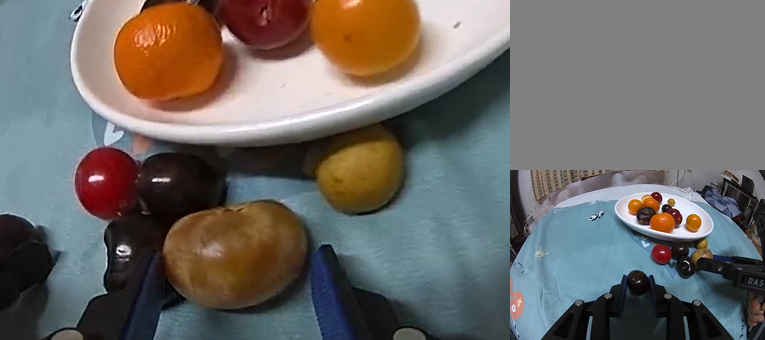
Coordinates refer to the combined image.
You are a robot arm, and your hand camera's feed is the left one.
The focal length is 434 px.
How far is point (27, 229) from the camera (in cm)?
17.5
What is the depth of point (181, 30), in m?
0.161
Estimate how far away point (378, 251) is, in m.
0.123
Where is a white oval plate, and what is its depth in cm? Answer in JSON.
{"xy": [490, 56], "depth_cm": 10.6}
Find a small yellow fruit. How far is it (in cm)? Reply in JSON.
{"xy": [361, 170], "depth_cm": 12.5}
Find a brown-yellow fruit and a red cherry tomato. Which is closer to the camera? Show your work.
Brown-yellow fruit: at (235, 254), depth ~ 11.3 cm
Red cherry tomato: at (106, 182), depth ~ 16.1 cm
Depths: 11.3 < 16.1
Closer: brown-yellow fruit
